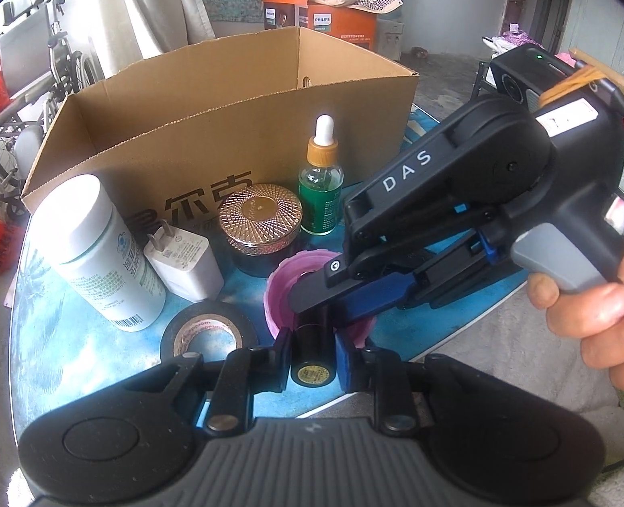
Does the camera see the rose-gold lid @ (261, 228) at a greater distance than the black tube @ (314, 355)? Yes
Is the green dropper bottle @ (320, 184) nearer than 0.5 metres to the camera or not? Yes
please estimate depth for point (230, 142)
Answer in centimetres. 18.8 centimetres
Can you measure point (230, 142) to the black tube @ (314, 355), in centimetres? 14.5 centimetres
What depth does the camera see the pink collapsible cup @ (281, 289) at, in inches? 7.0 inches
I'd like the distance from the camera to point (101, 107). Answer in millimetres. 272 millimetres
